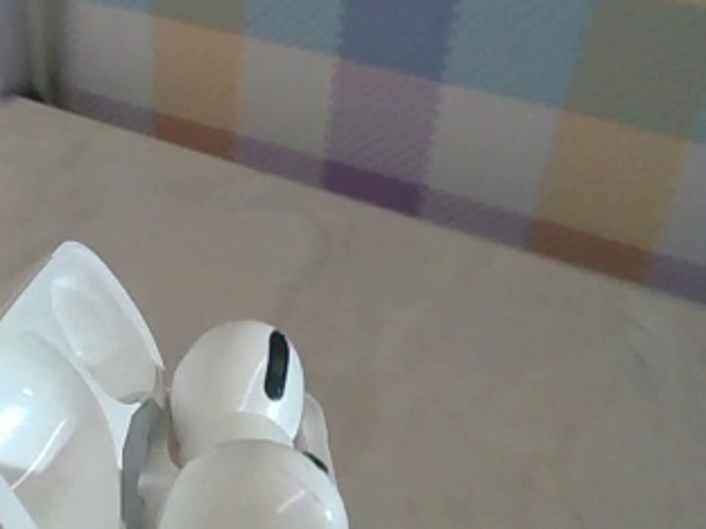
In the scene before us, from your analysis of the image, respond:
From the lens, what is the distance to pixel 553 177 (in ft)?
2.277

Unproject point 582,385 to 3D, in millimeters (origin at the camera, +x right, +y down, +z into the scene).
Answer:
(127, 69, 522)

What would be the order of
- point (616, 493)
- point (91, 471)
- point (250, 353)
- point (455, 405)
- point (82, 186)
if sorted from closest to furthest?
point (91, 471) < point (250, 353) < point (616, 493) < point (455, 405) < point (82, 186)

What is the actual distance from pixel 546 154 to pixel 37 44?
463 millimetres

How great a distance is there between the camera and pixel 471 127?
701mm

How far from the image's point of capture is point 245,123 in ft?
2.562

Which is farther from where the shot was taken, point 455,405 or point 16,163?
point 16,163

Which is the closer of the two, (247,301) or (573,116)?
(247,301)

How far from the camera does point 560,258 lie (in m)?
0.720

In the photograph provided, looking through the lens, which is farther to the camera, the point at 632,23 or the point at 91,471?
the point at 632,23

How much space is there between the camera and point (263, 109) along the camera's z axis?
767 millimetres

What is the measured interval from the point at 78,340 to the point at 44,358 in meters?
0.013

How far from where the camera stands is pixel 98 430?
0.077 meters

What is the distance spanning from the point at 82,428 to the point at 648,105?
24.55 inches

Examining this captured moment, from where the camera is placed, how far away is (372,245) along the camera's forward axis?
62.5 cm

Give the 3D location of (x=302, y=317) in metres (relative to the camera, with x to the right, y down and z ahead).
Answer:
(-0.032, 0.033, 0.544)

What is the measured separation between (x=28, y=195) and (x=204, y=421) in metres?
0.592

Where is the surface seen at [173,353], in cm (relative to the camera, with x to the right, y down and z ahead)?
(-10.3, 5.1, 49.9)

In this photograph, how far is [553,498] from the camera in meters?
0.445

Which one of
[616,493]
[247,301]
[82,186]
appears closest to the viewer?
[616,493]

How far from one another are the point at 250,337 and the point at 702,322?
0.548 m

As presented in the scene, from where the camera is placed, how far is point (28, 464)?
64mm

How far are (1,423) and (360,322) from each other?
0.485 meters
